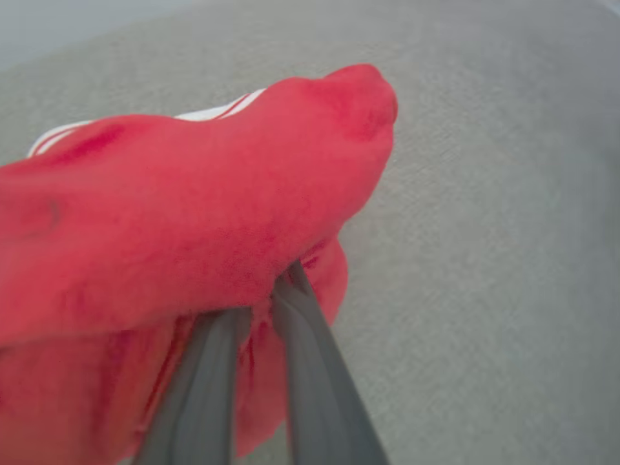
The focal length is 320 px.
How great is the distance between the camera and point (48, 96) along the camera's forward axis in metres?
0.195

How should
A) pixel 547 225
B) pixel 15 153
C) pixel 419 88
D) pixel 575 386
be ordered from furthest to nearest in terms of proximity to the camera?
pixel 419 88, pixel 547 225, pixel 575 386, pixel 15 153

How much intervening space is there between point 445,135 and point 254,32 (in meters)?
0.181

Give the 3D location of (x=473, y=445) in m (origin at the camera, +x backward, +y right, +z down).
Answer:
(-0.167, 0.082, 0.108)

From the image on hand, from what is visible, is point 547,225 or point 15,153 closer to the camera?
point 15,153

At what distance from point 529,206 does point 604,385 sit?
0.117 m

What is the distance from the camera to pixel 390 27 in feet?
0.975

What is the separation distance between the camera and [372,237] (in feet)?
0.639

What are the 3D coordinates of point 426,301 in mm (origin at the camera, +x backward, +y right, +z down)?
(-187, 65, 39)

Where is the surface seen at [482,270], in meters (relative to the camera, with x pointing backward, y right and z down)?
(-0.204, 0.105, 0.023)

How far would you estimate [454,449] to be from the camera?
0.536 feet

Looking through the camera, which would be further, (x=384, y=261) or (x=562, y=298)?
(x=562, y=298)

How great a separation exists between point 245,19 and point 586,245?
323 mm

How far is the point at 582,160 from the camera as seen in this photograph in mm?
269

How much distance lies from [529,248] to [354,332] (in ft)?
0.447

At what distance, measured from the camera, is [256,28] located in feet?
0.871

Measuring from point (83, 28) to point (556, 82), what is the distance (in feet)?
1.701

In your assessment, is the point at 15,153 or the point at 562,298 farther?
the point at 562,298

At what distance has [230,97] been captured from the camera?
0.219m

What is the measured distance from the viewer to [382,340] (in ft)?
0.566

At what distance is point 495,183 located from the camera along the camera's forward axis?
0.771ft

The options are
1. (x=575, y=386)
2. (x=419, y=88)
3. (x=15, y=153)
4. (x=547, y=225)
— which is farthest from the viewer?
(x=419, y=88)

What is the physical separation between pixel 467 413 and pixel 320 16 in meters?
0.325
